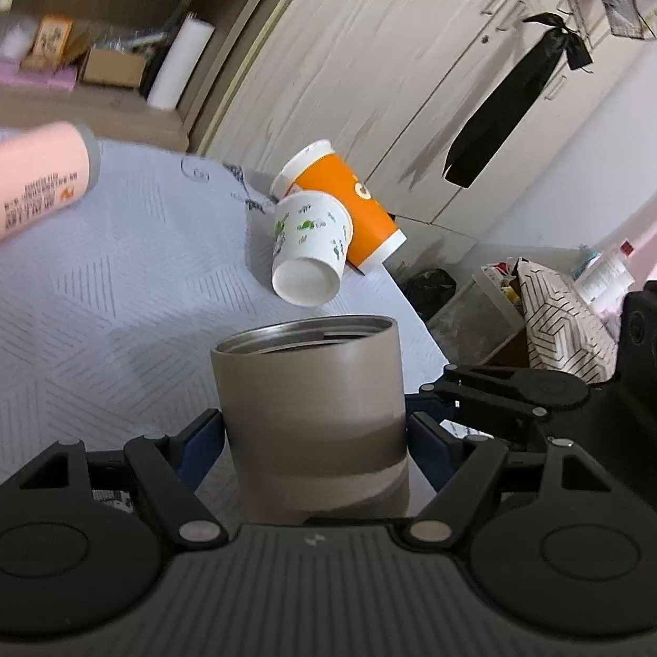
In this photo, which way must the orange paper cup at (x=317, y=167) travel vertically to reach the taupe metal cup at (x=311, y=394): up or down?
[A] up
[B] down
B
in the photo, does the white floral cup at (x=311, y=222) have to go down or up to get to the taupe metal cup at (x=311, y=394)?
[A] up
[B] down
B
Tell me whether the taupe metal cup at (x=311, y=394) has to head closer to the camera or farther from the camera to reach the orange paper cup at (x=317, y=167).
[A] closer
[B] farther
B
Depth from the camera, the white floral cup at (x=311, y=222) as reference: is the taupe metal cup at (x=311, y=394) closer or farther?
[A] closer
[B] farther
A
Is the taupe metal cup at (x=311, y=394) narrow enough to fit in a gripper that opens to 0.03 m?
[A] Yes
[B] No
B
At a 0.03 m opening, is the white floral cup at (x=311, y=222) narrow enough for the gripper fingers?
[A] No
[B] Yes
A
